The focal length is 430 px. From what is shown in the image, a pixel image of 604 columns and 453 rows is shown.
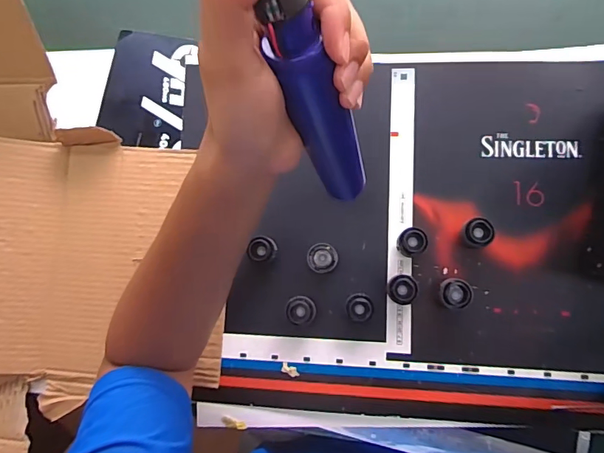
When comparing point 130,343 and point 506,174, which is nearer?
point 130,343

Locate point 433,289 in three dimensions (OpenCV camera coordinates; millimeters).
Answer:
(131, 63, 427)

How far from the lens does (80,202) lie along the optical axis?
467 millimetres

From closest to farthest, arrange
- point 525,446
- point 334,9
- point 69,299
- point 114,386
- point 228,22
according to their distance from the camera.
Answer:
point 228,22
point 334,9
point 114,386
point 525,446
point 69,299

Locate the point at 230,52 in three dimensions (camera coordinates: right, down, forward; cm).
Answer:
(-3.1, -7.5, 18.5)

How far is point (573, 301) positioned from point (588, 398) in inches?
3.47

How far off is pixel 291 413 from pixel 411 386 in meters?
0.122

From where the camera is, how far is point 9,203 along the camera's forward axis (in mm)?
455

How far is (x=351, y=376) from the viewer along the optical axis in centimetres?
42.7

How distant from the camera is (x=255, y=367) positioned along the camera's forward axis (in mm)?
440

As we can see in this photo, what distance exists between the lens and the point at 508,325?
0.416 meters

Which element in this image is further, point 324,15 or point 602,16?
point 602,16

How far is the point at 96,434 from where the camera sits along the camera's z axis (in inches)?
12.05

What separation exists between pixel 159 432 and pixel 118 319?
3.82 inches

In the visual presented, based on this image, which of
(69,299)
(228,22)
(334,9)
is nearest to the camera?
(228,22)

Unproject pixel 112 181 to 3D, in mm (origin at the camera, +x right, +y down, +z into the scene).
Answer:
(-207, -50, 471)

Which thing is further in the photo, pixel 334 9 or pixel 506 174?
pixel 506 174

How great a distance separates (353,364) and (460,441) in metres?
0.122

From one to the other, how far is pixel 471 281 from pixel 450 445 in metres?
0.158

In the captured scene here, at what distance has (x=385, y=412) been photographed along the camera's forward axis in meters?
0.419

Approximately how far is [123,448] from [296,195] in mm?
259

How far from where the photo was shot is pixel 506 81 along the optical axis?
1.439 feet

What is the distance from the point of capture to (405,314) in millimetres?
428
